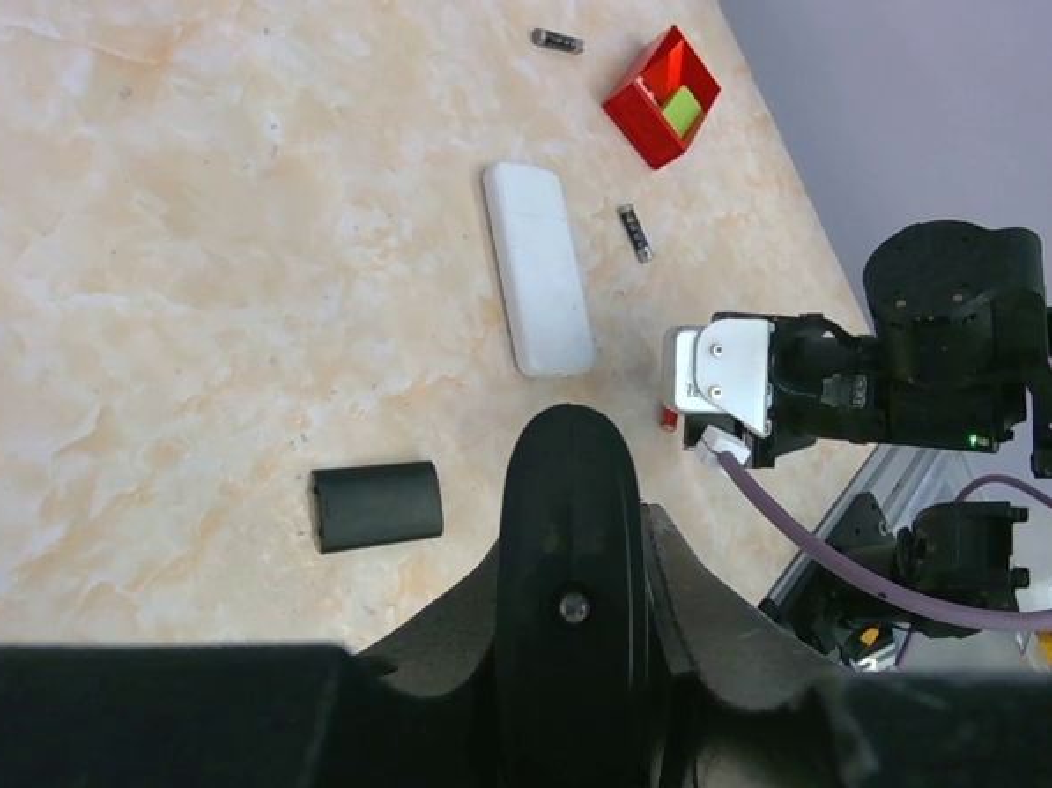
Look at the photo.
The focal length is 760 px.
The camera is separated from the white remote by 456 mm.
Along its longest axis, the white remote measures 133 mm.
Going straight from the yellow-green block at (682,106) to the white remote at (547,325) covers 251 mm.
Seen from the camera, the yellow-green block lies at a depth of 591 mm.
